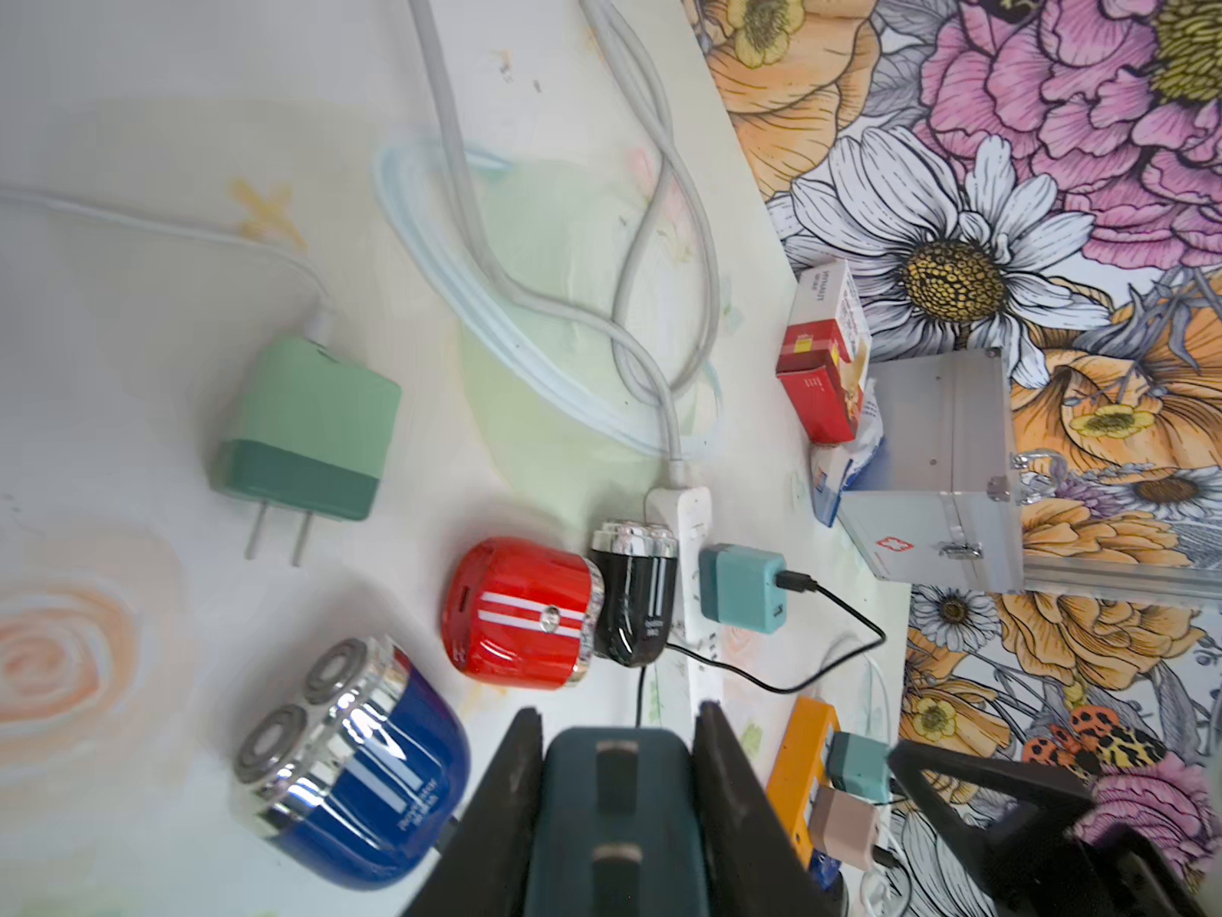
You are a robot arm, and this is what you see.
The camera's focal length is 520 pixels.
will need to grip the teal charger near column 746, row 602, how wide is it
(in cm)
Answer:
Something like 4.8 centimeters.
